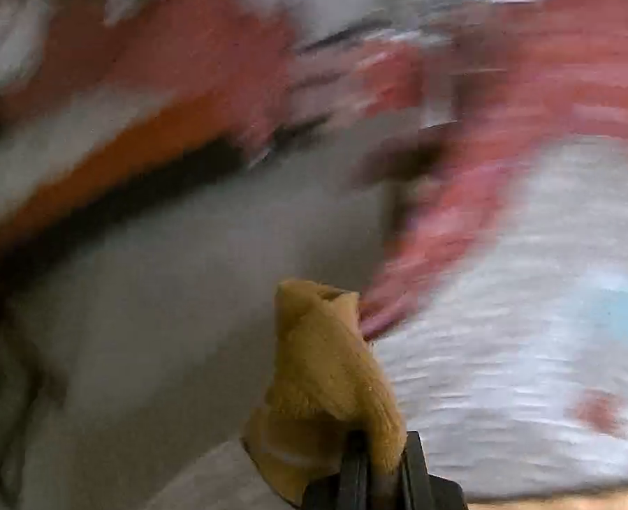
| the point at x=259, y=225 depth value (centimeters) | 136 |
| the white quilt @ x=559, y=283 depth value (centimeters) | 39 |
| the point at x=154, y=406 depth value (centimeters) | 85 |
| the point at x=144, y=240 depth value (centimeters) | 136 |
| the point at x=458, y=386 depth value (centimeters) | 36 |
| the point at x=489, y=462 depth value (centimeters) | 29 |
